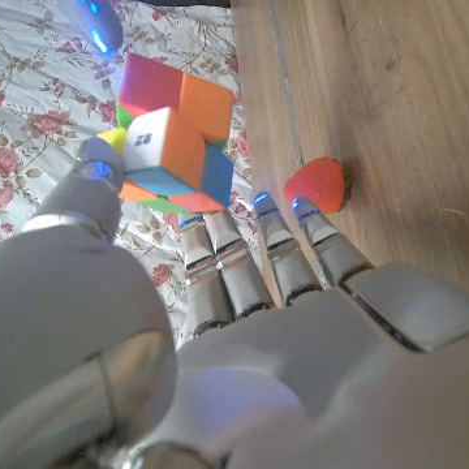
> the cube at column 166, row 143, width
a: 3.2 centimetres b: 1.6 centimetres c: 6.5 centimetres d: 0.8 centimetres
a
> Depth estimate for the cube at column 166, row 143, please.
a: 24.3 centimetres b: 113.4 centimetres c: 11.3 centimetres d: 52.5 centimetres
c
